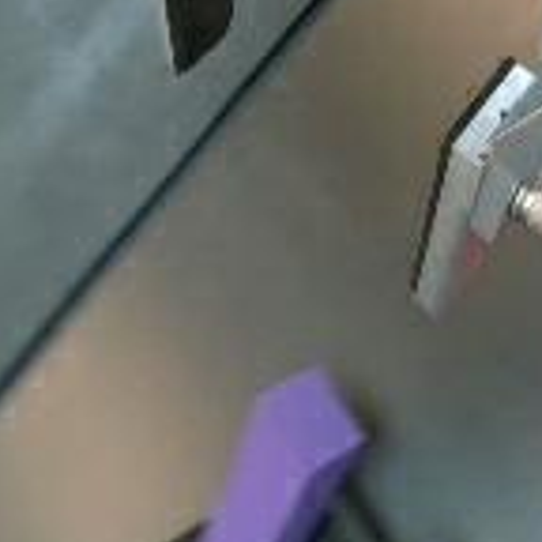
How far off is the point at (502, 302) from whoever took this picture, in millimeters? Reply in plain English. The camera is separated from the point at (502, 302) by 286 millimeters.
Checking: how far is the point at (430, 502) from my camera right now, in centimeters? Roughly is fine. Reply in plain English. The point at (430, 502) has a depth from the camera of 28 centimeters.
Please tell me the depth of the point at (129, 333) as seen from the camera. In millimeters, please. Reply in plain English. Relative to the camera, the point at (129, 333) sits at a depth of 358 millimeters.
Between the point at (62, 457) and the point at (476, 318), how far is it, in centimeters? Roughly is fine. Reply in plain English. From the point at (476, 318) to the point at (62, 457) it is 25 centimeters.
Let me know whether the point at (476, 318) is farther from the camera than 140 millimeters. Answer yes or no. Yes
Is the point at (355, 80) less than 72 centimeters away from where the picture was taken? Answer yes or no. Yes
